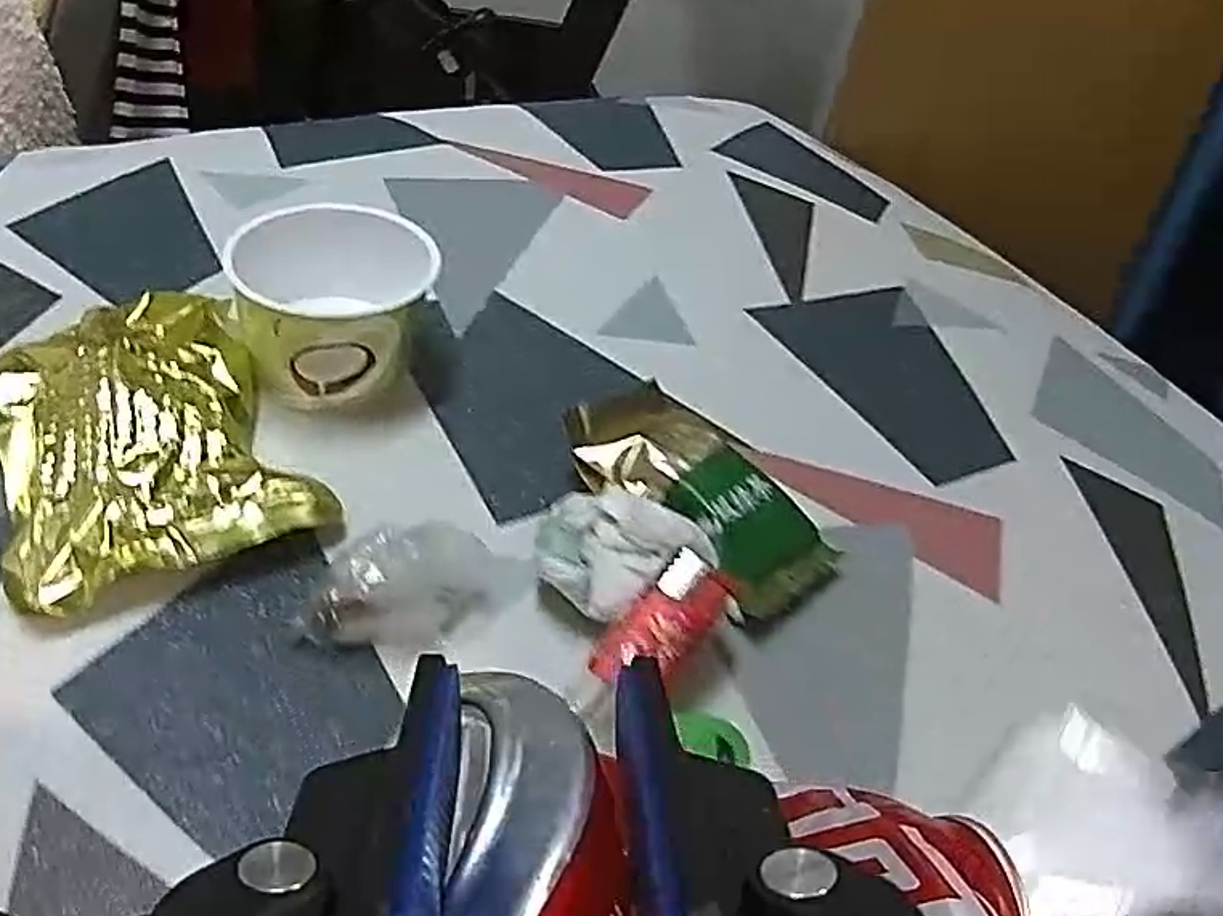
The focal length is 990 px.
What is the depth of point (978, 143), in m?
0.72
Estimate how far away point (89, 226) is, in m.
0.47
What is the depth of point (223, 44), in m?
0.96
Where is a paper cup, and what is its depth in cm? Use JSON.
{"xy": [300, 328], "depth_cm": 35.5}
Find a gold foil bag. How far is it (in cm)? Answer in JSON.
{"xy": [122, 422], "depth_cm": 32.4}
